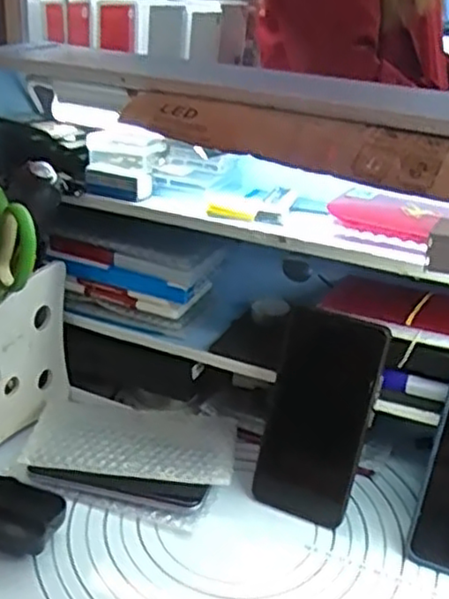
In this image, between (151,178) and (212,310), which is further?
(212,310)

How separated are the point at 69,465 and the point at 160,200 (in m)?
0.224

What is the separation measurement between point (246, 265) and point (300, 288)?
53mm

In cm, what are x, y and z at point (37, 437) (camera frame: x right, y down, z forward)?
(-15.7, 11.5, 58.0)

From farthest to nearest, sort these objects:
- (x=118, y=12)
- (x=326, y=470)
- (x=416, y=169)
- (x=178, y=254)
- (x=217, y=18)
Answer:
(x=217, y=18)
(x=118, y=12)
(x=178, y=254)
(x=326, y=470)
(x=416, y=169)

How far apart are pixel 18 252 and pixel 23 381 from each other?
0.140m

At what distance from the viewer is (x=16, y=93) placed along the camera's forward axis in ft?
1.917

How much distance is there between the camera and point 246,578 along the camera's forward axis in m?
0.486

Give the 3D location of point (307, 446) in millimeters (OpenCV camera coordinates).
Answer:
(65, 115, 539)

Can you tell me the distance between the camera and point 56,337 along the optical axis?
2.042 feet

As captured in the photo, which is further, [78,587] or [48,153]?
[48,153]

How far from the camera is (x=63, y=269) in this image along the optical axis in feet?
1.994

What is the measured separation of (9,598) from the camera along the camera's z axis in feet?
1.490

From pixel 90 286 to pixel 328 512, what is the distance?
0.926 ft

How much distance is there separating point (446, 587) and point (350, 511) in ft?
0.291

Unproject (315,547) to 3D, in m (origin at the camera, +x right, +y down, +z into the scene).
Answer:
(0.068, 0.186, 0.514)

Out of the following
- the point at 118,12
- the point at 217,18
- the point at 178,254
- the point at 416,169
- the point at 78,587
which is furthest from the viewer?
the point at 217,18

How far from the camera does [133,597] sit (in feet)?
1.558

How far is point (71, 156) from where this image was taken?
56.4cm

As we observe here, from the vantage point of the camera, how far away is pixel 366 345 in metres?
0.517

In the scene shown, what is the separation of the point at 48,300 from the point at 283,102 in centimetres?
25.3

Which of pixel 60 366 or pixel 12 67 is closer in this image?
pixel 12 67

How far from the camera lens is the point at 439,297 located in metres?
0.559
